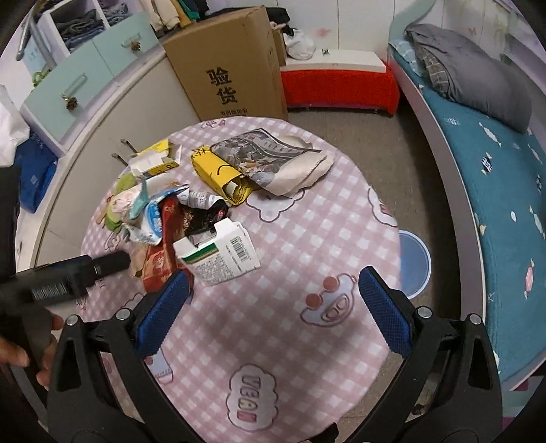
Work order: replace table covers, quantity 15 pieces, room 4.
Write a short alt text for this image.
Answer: A black two-fingered gripper reaches over a patterned table with a pile of packets and wrappers at one side.
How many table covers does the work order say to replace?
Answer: 15 pieces
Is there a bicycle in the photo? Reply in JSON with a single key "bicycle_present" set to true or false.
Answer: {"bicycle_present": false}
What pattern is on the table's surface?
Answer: A checked pattern with printed motifs
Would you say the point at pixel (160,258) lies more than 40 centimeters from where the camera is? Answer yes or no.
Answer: No
